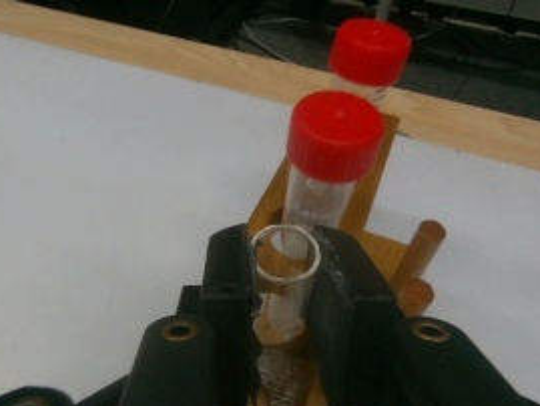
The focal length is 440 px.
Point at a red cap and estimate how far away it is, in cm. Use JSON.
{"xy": [336, 121], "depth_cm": 9.5}
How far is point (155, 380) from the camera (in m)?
0.060
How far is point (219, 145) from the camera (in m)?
0.299
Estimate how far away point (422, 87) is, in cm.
151.6
